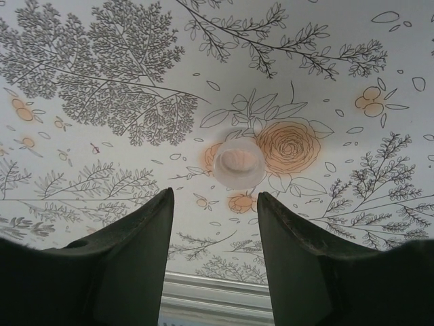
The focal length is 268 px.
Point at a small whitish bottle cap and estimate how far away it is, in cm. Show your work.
Position in the image: (239, 163)
Edges: (213, 164), (264, 164)
Size in the image = 264 - 213 = 51 px
Real size ≈ 3.3 cm
Depth = focal length * real size / size in the image = 268 * 3.3 / 51 = 17.3 cm
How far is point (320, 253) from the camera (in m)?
0.063
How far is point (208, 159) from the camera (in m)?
0.181
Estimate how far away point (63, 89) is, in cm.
16.8
